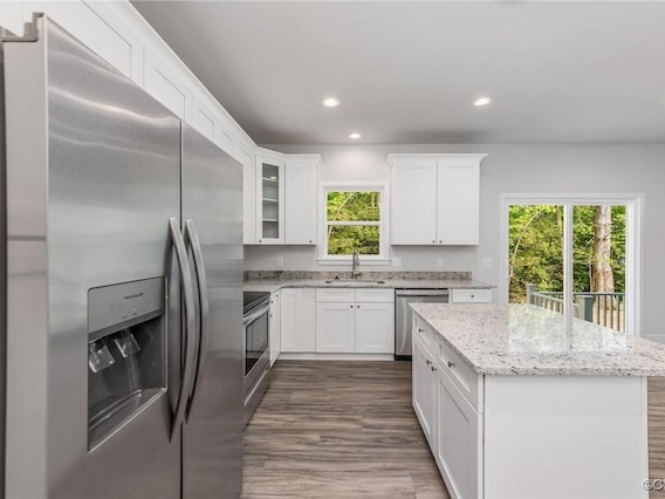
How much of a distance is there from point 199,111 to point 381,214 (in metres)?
2.67

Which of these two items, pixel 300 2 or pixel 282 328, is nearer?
pixel 300 2

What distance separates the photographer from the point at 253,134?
14.2ft

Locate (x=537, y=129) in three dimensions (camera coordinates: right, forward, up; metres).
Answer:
(2.38, 4.05, 1.39)

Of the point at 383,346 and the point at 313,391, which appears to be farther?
the point at 383,346

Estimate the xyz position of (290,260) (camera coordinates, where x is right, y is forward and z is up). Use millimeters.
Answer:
(-546, 4706, -148)

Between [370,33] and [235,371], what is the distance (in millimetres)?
2133

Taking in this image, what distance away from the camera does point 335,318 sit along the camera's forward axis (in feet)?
13.3

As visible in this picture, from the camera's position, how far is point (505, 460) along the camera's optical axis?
1338mm

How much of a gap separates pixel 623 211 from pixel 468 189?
2.36m

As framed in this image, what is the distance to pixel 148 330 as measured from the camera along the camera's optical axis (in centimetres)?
94

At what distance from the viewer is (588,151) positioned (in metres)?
4.59

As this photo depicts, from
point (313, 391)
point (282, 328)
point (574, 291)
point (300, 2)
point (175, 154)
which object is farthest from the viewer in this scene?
point (574, 291)

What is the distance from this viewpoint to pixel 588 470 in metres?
1.32

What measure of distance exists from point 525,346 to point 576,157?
422 centimetres

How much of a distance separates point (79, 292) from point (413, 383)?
2.45m

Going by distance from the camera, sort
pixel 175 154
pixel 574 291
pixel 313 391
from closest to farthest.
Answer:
pixel 175 154
pixel 313 391
pixel 574 291

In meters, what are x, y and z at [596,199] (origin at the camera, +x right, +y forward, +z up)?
(3.52, 4.64, 0.66)

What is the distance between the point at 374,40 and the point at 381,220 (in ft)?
8.37

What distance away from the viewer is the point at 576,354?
4.58 feet

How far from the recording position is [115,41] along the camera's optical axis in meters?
1.59

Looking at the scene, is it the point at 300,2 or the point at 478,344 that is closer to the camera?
the point at 478,344

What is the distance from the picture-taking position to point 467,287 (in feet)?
12.9
